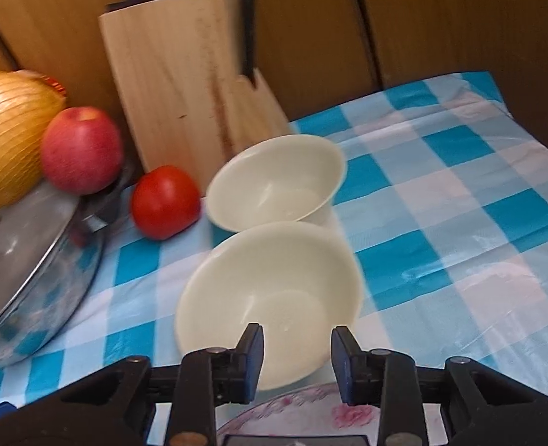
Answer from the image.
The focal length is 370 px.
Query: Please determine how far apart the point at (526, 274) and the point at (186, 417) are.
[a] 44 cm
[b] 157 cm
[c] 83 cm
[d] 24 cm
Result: d
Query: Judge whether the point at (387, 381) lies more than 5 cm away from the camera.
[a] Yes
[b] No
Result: a
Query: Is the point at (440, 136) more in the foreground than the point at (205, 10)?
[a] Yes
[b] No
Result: b
